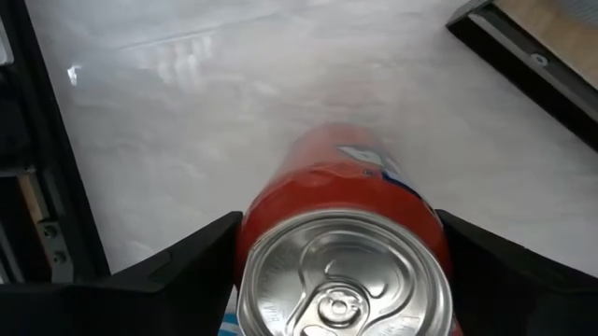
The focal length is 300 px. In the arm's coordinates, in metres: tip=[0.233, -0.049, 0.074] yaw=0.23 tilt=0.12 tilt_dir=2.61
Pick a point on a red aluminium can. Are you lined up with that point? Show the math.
Red aluminium can: pixel (329, 182)
Where the gripper would land: (329, 223)
Error right in the picture ~ -0.001 m
Error up in the picture ~ 0.024 m
Picture right, in the arm's axes = (cos(yaw), sin(yaw)) = (cos(0.23), sin(0.23)) = (0.974, 0.228)
Picture up, in the arm's axes = (-sin(yaw), cos(yaw)) = (-0.228, 0.974)
Move = error right * picture right + error up * picture up = -0.001 * (0.974, 0.228) + 0.024 * (-0.228, 0.974) = (-0.006, 0.023) m
Target = tip + move = (0.233, -0.049) + (-0.006, 0.023) = (0.227, -0.026) m
Length of the move = sqrt((-0.006)**2 + 0.023**2) = 0.024 m
Lined up (within 0.02 m)? 0.024 >= 0.02, so no
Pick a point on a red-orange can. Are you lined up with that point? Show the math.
Red-orange can: pixel (343, 261)
Where the gripper would land: (329, 223)
Error right in the picture ~ 0.003 m
Error up in the picture ~ 0.005 m, after correcting for the viewing angle (in raw pixels, the point is below the landing spot)
Picture right, in the arm's axes = (cos(yaw), sin(yaw)) = (cos(0.23), sin(0.23)) = (0.974, 0.228)
Picture up, in the arm's axes = (-sin(yaw), cos(yaw)) = (-0.228, 0.974)
Move = error right * picture right + error up * picture up = 0.003 * (0.974, 0.228) + 0.005 * (-0.228, 0.974) = (0.002, 0.006) m
Target = tip + move = (0.233, -0.049) + (0.002, 0.006) = (0.235, -0.043) m
Length of the move = sqrt(0.002**2 + 0.006**2) = 0.006 m
Lined up (within 0.02 m)? 0.006 < 0.02, so yes
